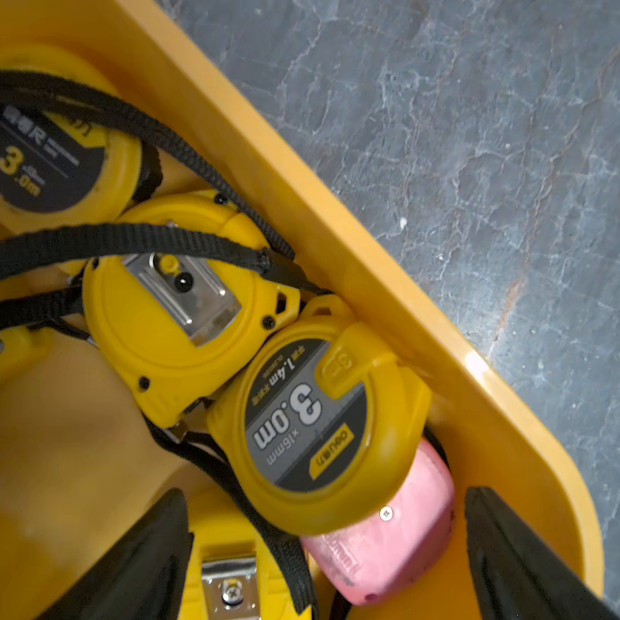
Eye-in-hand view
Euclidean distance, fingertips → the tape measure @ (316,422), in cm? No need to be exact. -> 2
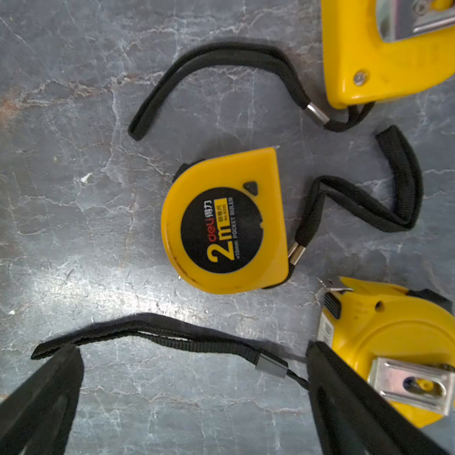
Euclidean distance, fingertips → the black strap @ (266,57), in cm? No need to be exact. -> 13
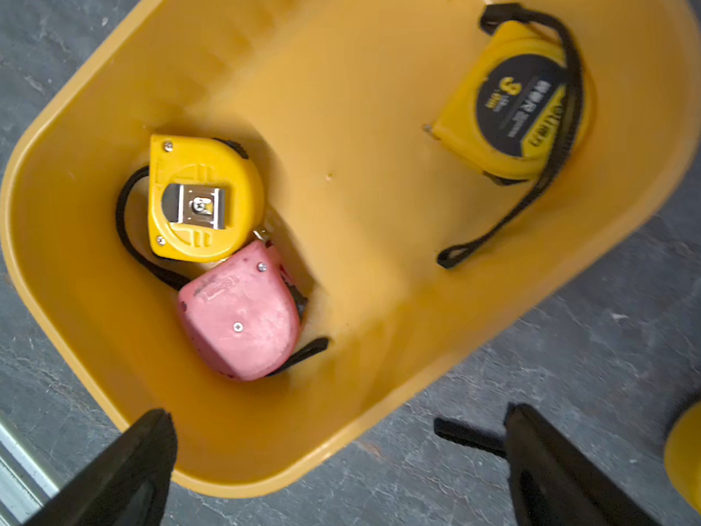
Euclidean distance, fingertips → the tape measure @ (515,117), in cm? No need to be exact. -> 14
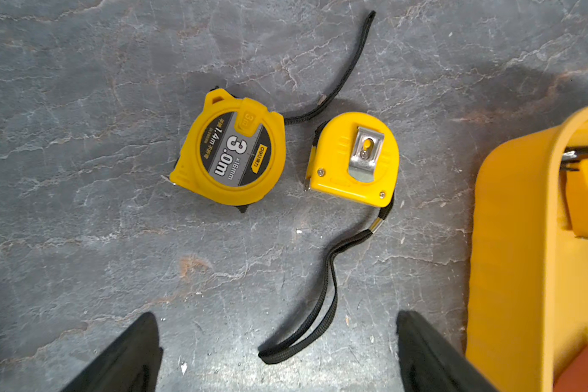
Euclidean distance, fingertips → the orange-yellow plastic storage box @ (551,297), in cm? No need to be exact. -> 15
